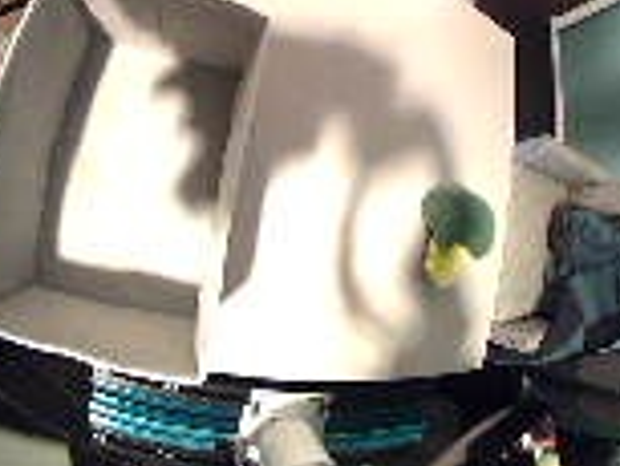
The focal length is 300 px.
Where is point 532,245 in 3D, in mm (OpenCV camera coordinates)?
(904, 107, 1070)

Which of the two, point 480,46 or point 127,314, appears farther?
point 480,46

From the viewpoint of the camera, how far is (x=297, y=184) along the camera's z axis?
426 millimetres

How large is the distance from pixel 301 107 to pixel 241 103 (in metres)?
0.153

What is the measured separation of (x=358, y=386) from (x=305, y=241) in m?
0.297

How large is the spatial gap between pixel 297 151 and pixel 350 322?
0.268 metres

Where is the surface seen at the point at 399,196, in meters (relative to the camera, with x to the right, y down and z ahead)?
(0.144, -0.055, 0.479)

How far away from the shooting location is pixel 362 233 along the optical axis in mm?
464

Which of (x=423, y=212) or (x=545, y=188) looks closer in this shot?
(x=423, y=212)

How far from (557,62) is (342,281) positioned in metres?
2.858

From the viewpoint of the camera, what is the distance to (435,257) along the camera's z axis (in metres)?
0.474

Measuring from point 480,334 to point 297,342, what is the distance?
15.00 inches

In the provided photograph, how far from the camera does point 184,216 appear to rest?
0.371 m

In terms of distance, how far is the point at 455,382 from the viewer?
1.556 meters

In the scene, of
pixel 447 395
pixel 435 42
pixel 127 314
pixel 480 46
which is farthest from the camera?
pixel 447 395

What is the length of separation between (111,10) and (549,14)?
11.517 feet

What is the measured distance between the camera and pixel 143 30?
11.18 inches

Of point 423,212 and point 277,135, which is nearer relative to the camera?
point 277,135

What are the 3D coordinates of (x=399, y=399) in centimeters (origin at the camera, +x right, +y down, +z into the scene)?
(15.9, 33.6, 56.8)

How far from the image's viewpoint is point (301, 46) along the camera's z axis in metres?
0.403

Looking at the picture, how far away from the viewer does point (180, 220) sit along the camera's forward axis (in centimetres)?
37.0

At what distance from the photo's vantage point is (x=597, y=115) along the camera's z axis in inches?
59.47

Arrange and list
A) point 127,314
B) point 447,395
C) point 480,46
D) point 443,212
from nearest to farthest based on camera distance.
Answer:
point 127,314
point 443,212
point 480,46
point 447,395
